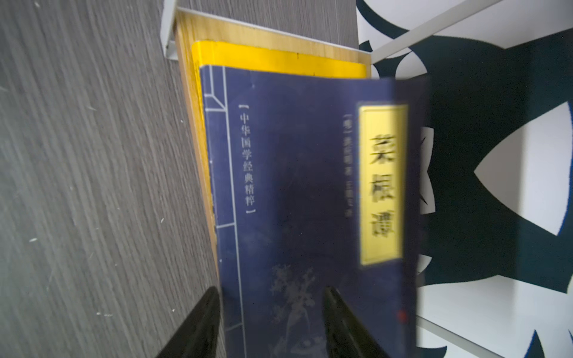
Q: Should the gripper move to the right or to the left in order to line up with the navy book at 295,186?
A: right
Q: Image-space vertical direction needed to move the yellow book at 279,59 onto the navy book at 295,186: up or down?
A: down
